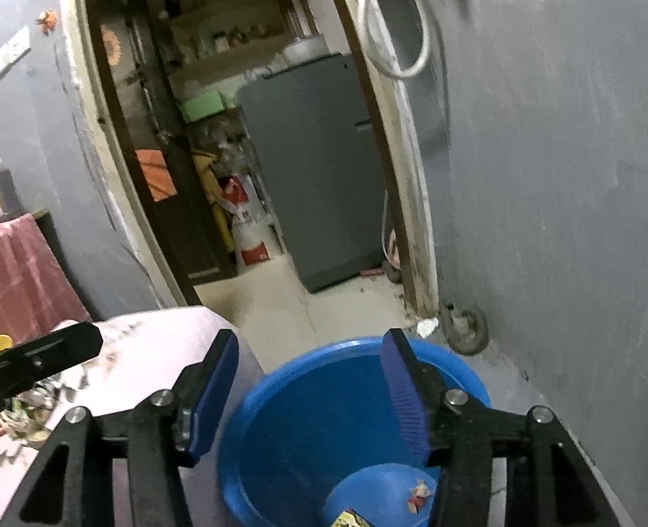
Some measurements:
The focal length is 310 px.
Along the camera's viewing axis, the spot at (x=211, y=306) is 1.45 m out.
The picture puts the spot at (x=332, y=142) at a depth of 1.04 m.
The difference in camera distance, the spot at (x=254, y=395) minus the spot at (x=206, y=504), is 0.15 m.
